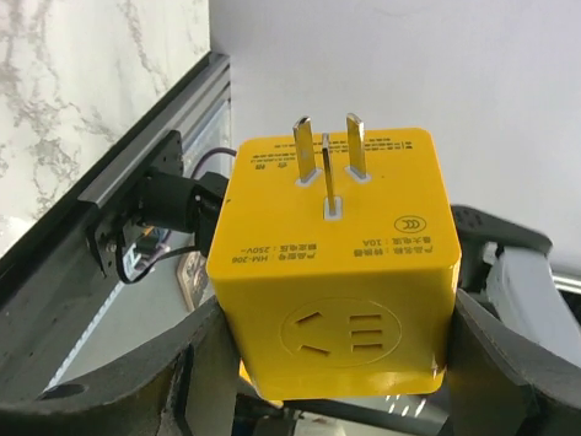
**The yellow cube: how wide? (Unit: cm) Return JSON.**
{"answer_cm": 5.8}

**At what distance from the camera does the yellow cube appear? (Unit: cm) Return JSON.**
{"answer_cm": 10.9}

